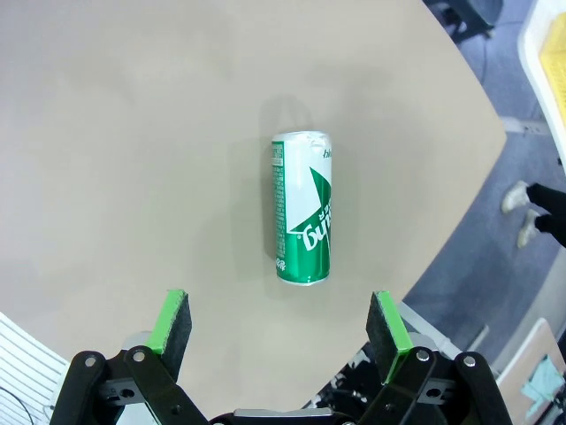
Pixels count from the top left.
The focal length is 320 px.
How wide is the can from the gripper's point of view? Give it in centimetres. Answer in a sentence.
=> The can measures 4.8 centimetres across.
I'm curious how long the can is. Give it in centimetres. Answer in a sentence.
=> The span of the can along its longest direction is 13.5 centimetres.
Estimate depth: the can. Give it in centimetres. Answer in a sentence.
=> The range from the camera to the can is 26.0 centimetres.
